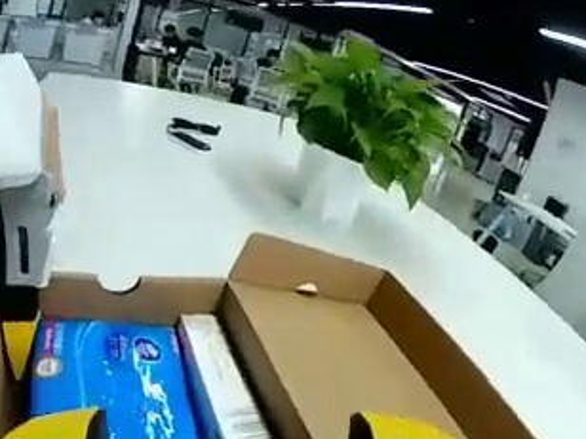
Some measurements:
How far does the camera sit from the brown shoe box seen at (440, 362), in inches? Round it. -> Maybe 12 inches.
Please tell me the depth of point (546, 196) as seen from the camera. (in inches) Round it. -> 168 inches, roughly.
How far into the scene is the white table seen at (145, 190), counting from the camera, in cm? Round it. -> It's about 59 centimeters away.
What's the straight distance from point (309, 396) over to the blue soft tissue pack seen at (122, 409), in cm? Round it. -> About 10 centimeters apart.
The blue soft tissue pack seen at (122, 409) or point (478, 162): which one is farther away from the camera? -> Point (478, 162) is the farther one.
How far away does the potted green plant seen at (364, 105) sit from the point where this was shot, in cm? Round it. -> 64 centimeters from the camera.
